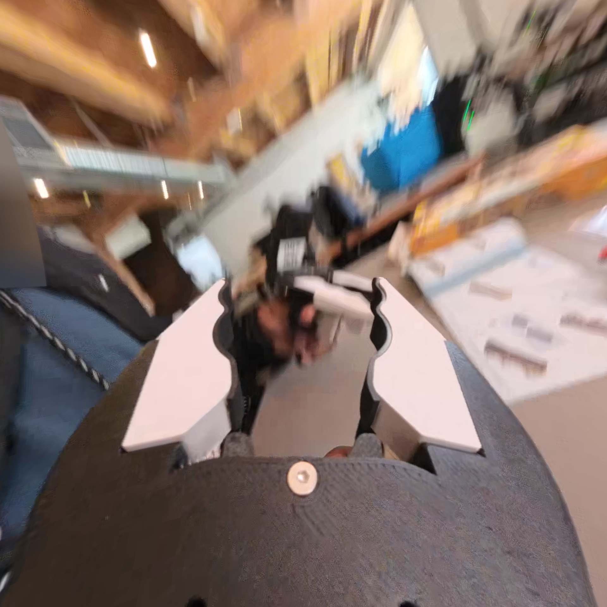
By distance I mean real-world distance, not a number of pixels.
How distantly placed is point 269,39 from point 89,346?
5197 millimetres

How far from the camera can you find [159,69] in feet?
11.06

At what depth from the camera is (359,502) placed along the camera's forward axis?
0.156 ft

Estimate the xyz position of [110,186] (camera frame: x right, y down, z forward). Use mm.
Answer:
(-2411, -1470, 3187)

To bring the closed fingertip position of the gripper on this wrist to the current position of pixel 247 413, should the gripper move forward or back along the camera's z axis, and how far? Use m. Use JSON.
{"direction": "forward", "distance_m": 0.241}

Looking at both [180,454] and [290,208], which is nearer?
[180,454]

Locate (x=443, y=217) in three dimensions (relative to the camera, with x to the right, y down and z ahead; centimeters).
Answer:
(25.1, -15.5, 45.7)

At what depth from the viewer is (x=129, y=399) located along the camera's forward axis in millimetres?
68

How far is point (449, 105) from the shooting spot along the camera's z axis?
118.4 cm

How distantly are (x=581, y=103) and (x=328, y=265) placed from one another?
98.23 inches

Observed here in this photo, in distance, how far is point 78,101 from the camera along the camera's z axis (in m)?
3.05

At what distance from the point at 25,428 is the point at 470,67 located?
3136 mm

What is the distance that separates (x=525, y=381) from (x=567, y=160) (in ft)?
1.20

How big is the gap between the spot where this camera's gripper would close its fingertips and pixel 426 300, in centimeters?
27.4

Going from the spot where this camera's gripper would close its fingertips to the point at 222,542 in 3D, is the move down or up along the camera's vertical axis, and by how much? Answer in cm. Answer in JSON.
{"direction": "down", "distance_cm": 5.4}

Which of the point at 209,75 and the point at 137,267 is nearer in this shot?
the point at 137,267

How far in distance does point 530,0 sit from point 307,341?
3.19 m

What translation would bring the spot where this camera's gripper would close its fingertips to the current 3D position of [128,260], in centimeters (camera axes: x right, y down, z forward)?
(-155.7, -37.2, 211.4)

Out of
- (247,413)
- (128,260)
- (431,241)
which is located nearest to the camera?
(247,413)

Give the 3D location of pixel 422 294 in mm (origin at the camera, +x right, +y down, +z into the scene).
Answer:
(178, -14, 380)

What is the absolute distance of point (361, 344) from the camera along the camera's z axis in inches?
14.45

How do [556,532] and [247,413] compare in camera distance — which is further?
[247,413]

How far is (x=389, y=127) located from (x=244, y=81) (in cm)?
397.4

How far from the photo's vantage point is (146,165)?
3444mm

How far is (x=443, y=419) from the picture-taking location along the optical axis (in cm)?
6.6

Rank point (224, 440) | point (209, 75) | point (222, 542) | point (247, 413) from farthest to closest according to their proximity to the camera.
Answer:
1. point (209, 75)
2. point (247, 413)
3. point (224, 440)
4. point (222, 542)

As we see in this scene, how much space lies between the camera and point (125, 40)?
2770 mm
